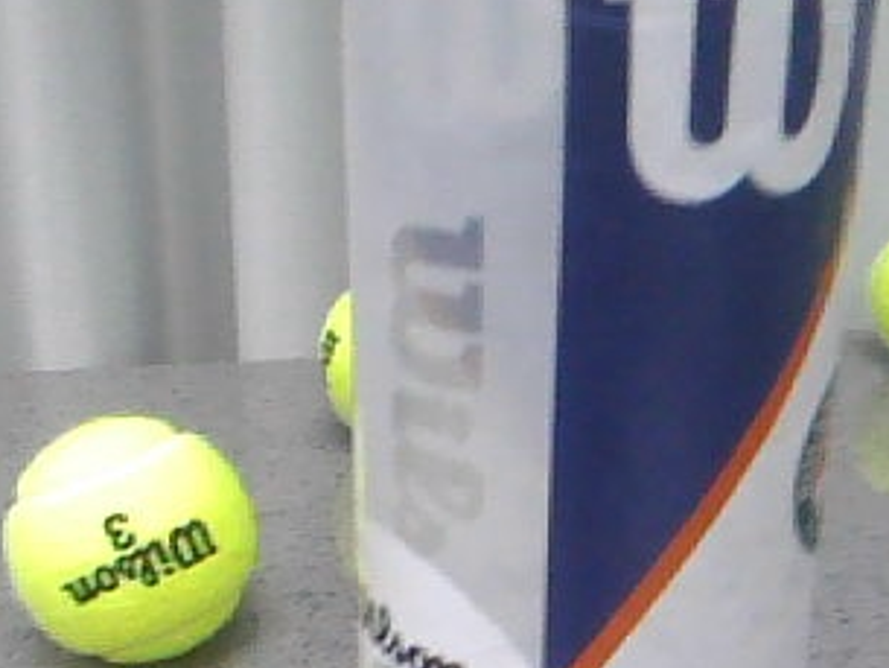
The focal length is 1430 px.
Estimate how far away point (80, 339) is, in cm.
65.0
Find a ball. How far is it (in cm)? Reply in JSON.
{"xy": [132, 529], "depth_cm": 36.3}
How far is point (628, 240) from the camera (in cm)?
18.2
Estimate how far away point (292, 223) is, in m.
0.64
